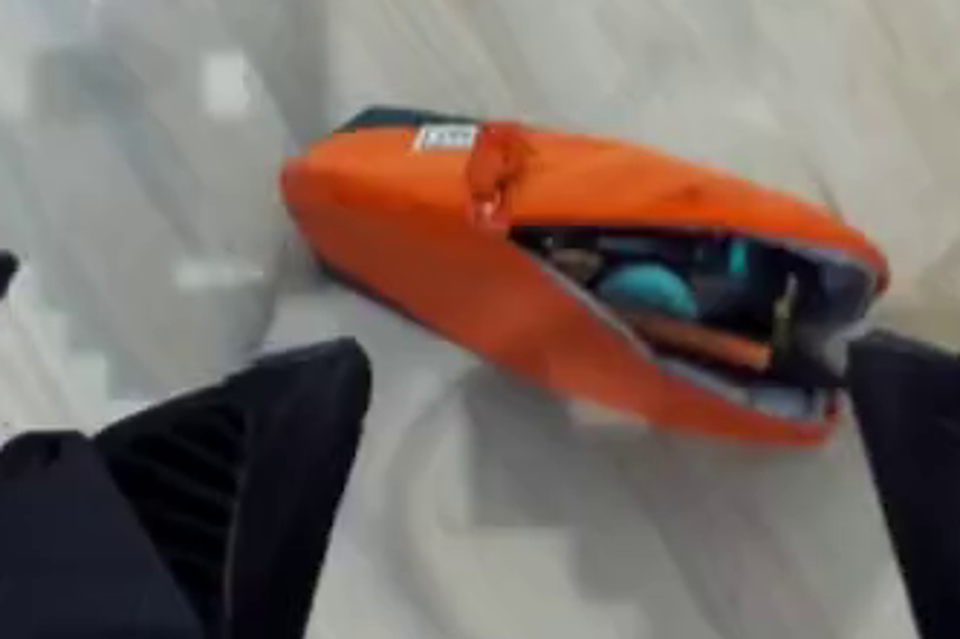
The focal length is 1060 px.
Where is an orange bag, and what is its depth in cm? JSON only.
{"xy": [623, 273], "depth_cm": 40.6}
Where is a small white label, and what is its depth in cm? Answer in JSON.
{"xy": [443, 134], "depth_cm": 41.4}
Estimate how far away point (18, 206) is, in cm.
45.9
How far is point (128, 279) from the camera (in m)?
0.459
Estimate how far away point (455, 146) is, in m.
0.401
